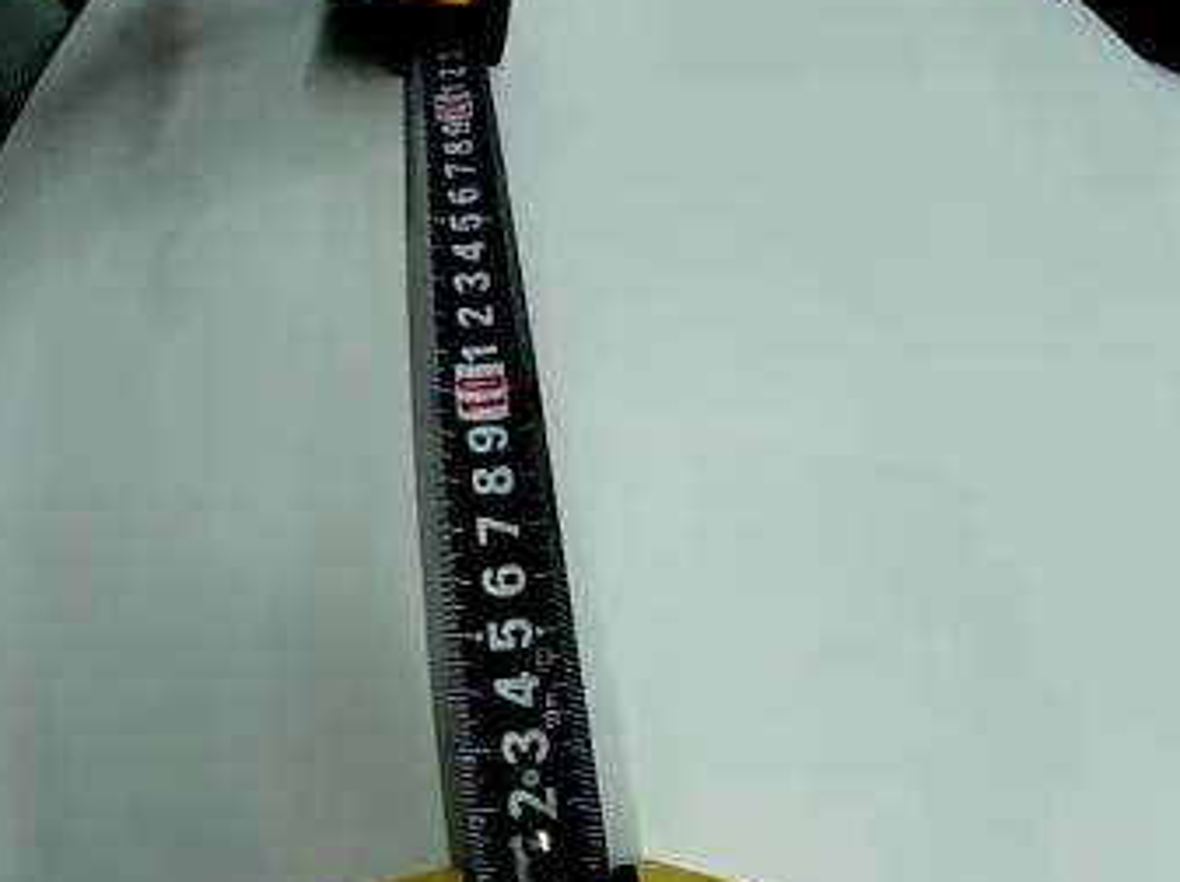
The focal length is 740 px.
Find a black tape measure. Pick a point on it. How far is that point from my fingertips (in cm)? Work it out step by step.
Where the fingertips would meet: pixel (570, 842), depth ≈ 12.5 cm
Black tape measure: pixel (505, 638), depth ≈ 12.0 cm
Forward = object depth - fingertip depth = 12.0 - 12.5 = -0.5 cm
Right of the fingertips ≈ -1.1 cm
Down from the fingertips ≈ -4.0 cm
Total distance = sqrt(forward^2 + right^2 + down^2) = sqrt((-0.5)^2 + (-1.1)^2 + (-4.0)^2) = 4.2 cm
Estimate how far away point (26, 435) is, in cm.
15.6
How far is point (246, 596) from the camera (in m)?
0.14
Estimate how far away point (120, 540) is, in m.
0.15
